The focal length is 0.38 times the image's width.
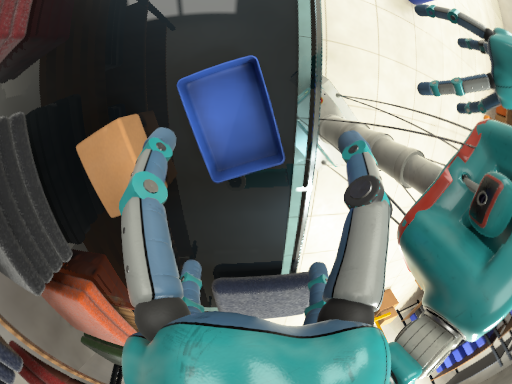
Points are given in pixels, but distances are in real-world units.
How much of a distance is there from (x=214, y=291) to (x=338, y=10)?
171.8 cm

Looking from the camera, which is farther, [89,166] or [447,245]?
[89,166]

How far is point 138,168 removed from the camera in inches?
2.51

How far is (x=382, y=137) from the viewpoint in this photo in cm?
57.9

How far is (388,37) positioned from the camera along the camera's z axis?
91.3cm

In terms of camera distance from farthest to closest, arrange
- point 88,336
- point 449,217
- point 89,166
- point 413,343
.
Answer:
point 88,336 > point 89,166 > point 449,217 > point 413,343

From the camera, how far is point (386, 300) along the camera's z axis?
228.2 cm

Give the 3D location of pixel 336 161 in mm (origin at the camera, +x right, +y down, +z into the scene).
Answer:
(489, -185, 1110)

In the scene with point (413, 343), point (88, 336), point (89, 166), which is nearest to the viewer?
point (413, 343)

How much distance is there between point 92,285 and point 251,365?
896mm

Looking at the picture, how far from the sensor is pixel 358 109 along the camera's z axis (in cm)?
119.1

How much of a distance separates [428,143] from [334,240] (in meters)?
1.381

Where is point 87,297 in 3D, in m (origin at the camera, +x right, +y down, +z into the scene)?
(-0.661, 0.414, 0.482)

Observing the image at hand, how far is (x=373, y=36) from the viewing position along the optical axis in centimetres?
92.2

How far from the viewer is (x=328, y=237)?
1.713 meters

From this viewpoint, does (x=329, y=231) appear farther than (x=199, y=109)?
Yes

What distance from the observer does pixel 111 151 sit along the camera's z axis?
28.4 centimetres

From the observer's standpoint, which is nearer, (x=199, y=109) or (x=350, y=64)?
(x=199, y=109)

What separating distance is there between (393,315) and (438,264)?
315.4 centimetres

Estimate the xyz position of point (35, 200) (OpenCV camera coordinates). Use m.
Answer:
(-0.653, 0.025, 0.309)

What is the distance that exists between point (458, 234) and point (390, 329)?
5.351 metres

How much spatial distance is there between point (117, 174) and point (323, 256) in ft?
6.313

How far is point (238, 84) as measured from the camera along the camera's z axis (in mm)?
327
